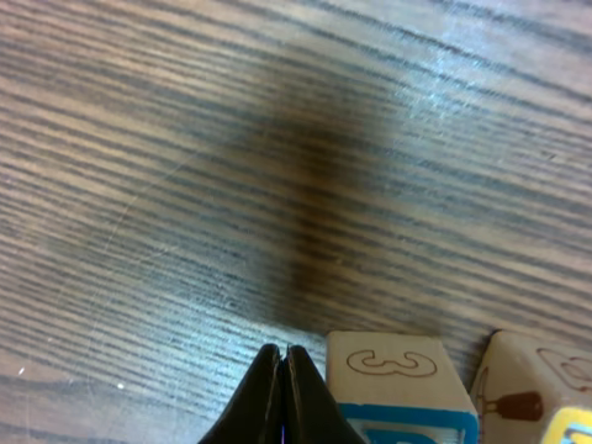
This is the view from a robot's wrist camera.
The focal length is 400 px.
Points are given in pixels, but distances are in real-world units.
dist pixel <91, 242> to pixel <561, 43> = 12.6 centimeters
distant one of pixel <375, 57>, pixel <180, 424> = Pixel <180, 424>
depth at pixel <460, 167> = 9.7 centimeters
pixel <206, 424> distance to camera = 11.9 centimeters
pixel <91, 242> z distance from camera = 11.0 centimeters
